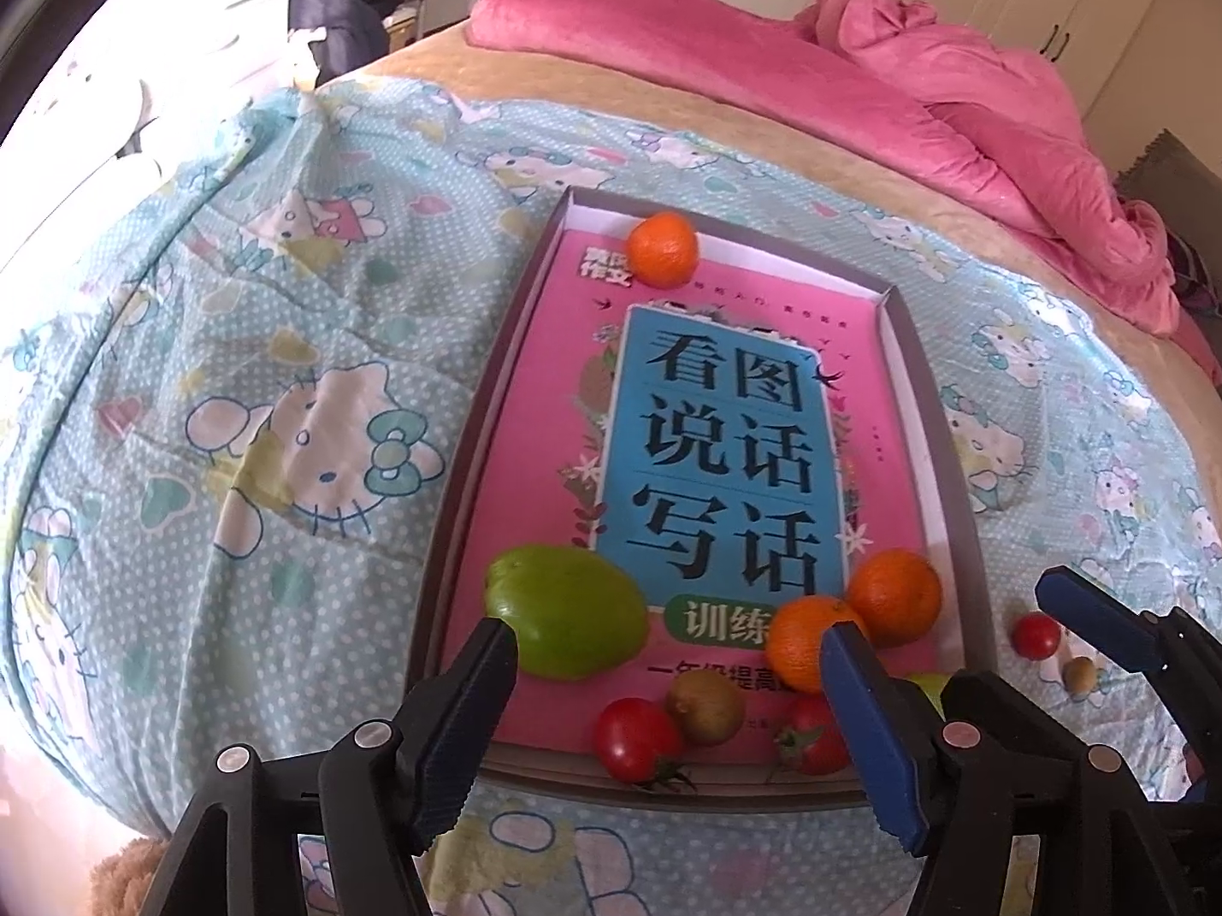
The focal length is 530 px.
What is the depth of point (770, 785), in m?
0.170
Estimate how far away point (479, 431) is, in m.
0.194
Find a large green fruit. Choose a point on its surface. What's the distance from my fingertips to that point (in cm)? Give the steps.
Where the fingertips would meet: at (673, 627), depth: about 13.1 cm
Large green fruit: at (572, 608), depth: about 15.0 cm
Ahead = object depth - fingertip depth = 15.0 - 13.1 = 1.9 cm
Right of the fingertips: about -3.0 cm
Down from the fingertips: about 0.0 cm
Straight-line distance = sqrt(ahead^2 + right^2 + down^2) = sqrt(1.9^2 + (-3.0)^2 + 0.0^2) = 3.6 cm
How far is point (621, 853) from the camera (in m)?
0.151
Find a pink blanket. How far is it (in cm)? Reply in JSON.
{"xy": [919, 95], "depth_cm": 63.2}
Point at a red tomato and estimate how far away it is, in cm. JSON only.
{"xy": [810, 743], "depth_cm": 15.9}
